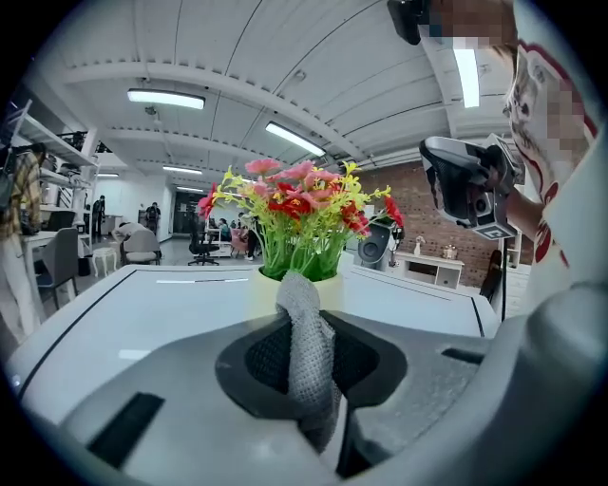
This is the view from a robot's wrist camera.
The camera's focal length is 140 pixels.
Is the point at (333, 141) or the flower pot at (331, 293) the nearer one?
flower pot at (331, 293)

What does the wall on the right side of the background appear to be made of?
The wall appears to be made of brick.

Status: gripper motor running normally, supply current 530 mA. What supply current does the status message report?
The status message reports a supply current of 530 mA.

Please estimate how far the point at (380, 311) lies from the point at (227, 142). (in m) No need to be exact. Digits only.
4.2

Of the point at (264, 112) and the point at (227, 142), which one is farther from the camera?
point at (227, 142)

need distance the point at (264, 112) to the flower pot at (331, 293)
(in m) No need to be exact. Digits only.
3.0

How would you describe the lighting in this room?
Bright, with overhead strip lights.

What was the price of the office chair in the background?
The price of the chair cannot be determined from the photo.

